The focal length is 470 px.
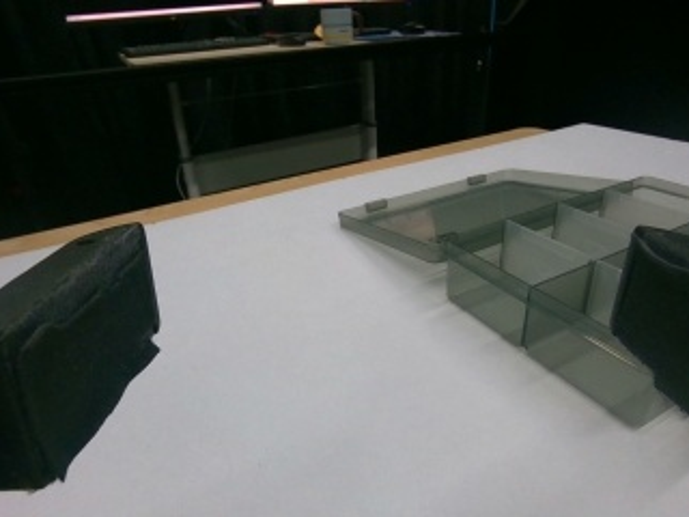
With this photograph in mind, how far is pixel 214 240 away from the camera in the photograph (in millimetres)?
390

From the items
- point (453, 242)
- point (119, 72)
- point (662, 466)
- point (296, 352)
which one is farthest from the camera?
point (119, 72)

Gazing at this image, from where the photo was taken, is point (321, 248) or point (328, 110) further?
point (328, 110)

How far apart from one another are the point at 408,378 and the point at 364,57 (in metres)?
1.234

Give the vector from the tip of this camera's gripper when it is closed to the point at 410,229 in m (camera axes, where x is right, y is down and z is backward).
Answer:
(0.041, -0.025, -0.263)

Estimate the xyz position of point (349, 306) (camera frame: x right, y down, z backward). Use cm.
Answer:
(0.3, 3.0, -29.1)

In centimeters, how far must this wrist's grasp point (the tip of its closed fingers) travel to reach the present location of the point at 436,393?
13.1

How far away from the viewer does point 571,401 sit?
21.1 cm

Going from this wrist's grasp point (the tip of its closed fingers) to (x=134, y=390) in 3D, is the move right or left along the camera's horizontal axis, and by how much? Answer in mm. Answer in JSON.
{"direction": "left", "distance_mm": 116}

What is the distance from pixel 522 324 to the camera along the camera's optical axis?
0.788ft

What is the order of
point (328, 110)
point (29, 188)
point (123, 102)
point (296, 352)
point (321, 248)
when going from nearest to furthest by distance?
point (296, 352)
point (321, 248)
point (29, 188)
point (123, 102)
point (328, 110)

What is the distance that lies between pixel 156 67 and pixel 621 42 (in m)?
1.046

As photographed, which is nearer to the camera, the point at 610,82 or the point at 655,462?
the point at 655,462

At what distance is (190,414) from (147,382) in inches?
1.47

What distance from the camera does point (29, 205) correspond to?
5.023 ft

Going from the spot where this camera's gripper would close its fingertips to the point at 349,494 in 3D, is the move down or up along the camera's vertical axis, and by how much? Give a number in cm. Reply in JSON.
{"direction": "down", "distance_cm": 8.8}

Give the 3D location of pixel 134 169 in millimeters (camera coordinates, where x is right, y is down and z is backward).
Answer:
(-820, -349, -1832)

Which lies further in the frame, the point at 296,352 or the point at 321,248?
the point at 321,248

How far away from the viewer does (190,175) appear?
167.2 cm

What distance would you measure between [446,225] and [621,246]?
13.3 cm

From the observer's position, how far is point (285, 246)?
37.3 centimetres

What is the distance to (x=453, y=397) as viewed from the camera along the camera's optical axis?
218 millimetres

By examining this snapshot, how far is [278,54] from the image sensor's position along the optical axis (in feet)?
3.936

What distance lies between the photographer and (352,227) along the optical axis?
37.4 cm

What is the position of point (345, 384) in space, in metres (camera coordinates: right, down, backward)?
(0.001, 0.062, -0.230)

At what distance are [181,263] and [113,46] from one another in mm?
1644

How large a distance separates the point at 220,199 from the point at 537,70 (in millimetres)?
1134
